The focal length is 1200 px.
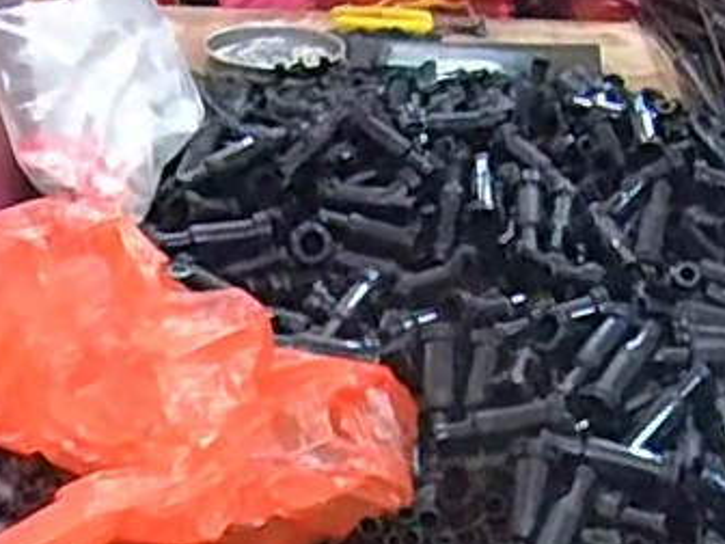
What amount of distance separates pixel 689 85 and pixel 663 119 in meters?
0.346

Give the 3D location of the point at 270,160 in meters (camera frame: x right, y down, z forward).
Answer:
(-0.054, -0.068, 0.750)

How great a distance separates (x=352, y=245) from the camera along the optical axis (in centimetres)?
74.4

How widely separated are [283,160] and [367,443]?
0.253 metres

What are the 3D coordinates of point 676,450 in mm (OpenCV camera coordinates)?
(153, 87, 568)

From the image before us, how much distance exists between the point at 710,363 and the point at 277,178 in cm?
29.3

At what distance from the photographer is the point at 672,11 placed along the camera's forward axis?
4.342 feet

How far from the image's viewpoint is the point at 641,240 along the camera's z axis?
27.48 inches

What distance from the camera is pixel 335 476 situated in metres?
0.511

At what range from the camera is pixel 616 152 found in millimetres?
791

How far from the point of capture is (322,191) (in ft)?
2.485

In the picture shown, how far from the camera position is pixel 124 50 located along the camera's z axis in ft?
2.491

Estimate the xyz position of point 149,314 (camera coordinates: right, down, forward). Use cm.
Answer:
(-7.9, 1.6, 47.3)

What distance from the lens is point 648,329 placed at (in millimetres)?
614

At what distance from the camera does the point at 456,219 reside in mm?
735

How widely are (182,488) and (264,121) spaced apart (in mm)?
430

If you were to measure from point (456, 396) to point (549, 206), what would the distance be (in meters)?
0.172

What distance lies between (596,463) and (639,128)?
12.79 inches
